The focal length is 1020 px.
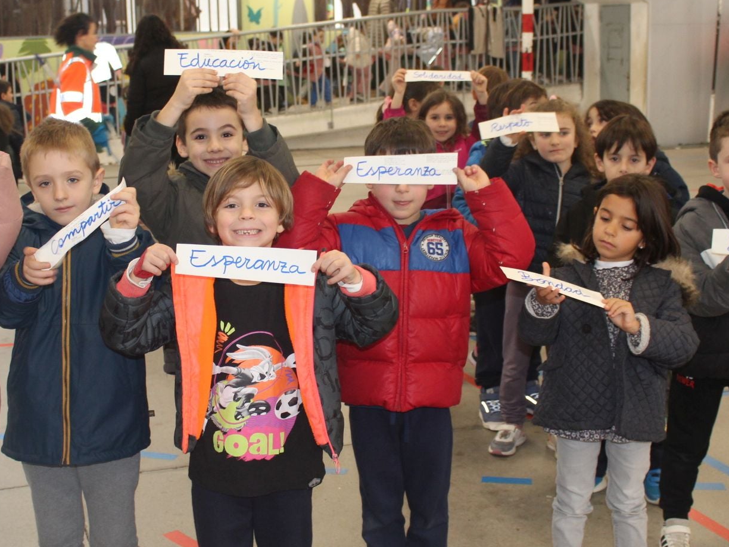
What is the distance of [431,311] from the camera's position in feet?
9.95

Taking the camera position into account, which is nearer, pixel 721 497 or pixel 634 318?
pixel 634 318

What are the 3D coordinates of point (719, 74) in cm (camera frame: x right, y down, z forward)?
(491, -276, 1432)

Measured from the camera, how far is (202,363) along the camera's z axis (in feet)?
8.59

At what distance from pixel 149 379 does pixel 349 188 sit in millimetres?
6397

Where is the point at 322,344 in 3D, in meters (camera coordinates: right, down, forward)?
(-0.11, 0.19, 2.73)

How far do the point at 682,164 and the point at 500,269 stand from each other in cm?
1014

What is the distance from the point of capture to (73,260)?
2.80 meters

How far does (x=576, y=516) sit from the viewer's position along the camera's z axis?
3.13m

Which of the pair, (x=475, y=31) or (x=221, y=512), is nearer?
(x=221, y=512)

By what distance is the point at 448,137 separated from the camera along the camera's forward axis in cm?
492

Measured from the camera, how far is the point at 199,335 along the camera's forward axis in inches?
103

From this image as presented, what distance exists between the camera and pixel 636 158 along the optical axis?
3.89 metres

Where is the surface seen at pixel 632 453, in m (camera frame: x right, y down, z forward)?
(0.80, 0.54, 3.12)

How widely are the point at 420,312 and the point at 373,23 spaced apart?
38.6 feet

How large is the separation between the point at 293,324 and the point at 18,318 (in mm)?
773

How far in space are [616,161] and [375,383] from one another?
152cm

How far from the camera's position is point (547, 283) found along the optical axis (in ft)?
9.20

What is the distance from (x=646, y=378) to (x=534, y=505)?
1.01m

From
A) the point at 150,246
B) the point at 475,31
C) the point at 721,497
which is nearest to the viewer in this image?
the point at 150,246

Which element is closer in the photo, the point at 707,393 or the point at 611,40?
the point at 707,393

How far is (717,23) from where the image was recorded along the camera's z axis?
14116mm

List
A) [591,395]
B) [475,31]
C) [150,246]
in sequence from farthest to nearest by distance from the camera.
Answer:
[475,31] → [591,395] → [150,246]
